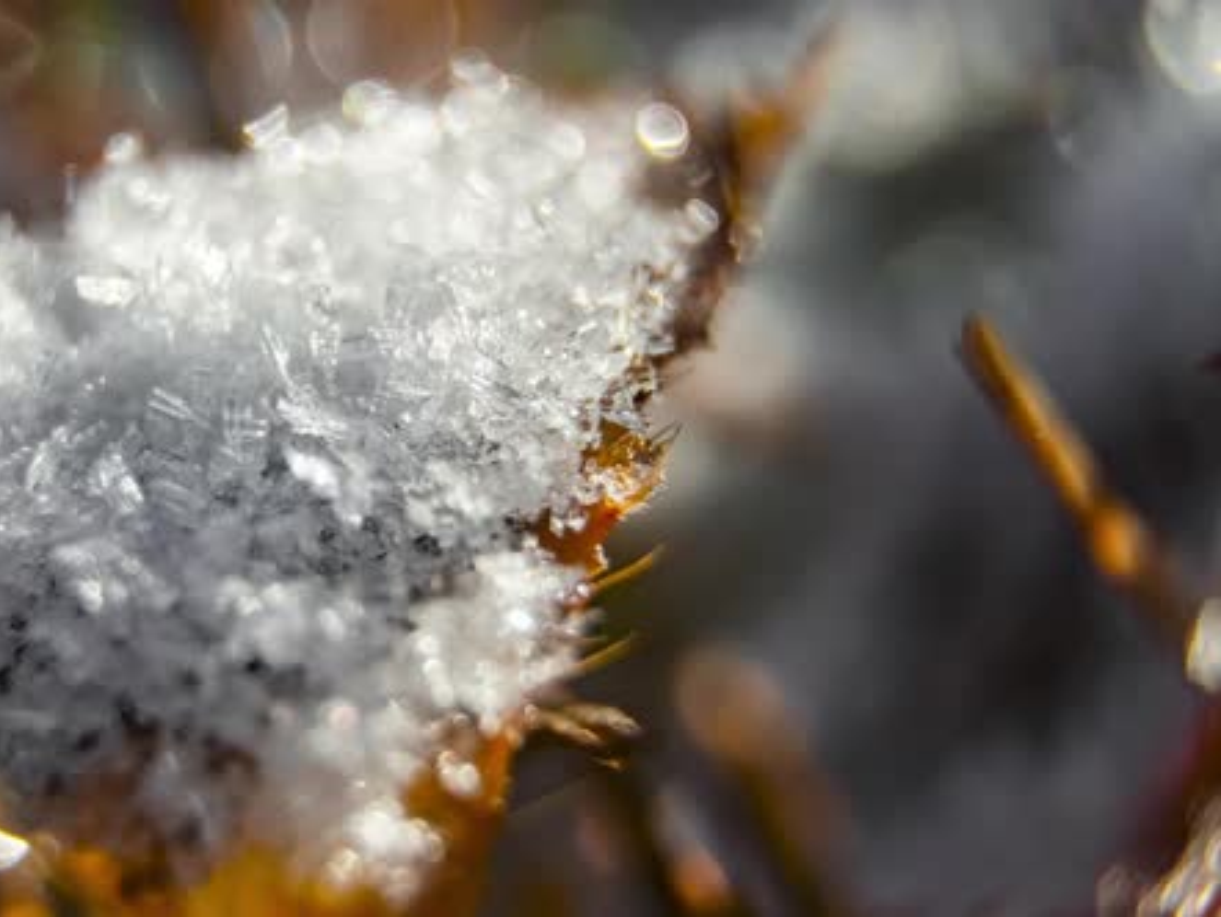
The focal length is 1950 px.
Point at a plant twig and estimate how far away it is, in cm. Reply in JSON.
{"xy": [1081, 487], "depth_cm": 8.1}
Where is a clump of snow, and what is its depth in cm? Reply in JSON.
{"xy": [238, 462], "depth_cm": 5.7}
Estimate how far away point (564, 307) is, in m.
0.061
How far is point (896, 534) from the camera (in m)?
0.093
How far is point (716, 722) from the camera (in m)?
0.090
